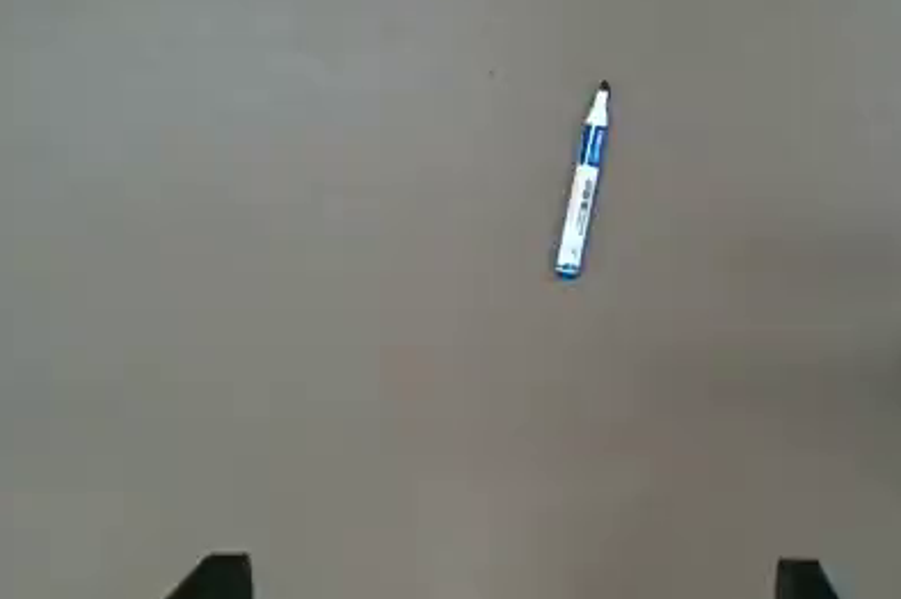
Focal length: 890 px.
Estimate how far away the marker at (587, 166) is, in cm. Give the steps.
True size: about 13.6 cm
Edges: (565, 278), (605, 83)
Size in the image = sqrt((605 - 565)^2 + (278 - 83)^2) = 199 px
Depth = focal length * true size / size in the image = 890 * 13.6 / 199 = 60.8 cm
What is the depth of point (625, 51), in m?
0.60
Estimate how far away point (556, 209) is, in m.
0.62
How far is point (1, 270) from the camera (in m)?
0.64
